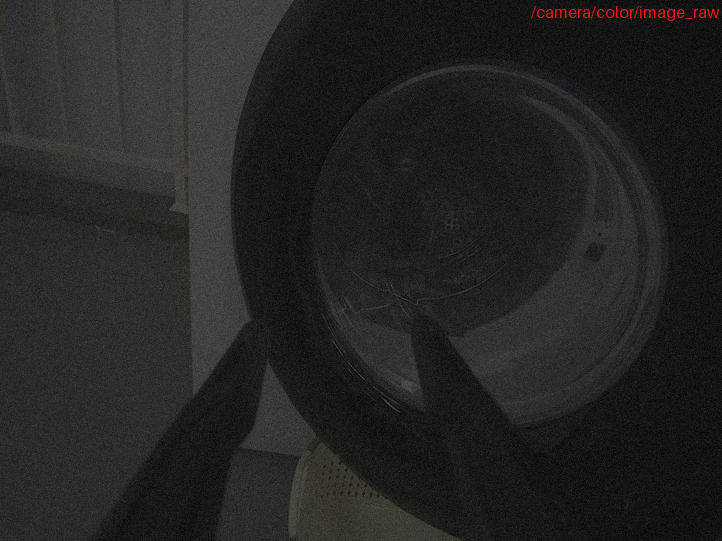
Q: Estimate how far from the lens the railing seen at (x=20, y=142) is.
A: Roughly 45.6in
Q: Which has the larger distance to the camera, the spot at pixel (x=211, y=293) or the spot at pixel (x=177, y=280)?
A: The spot at pixel (x=177, y=280)
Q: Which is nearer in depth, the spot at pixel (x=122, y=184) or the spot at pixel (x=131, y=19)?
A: The spot at pixel (x=131, y=19)
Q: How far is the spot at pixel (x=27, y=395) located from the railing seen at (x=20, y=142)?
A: Roughly 39.9in
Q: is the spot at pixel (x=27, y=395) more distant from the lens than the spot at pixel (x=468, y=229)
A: Yes
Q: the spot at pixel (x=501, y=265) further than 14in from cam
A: Yes
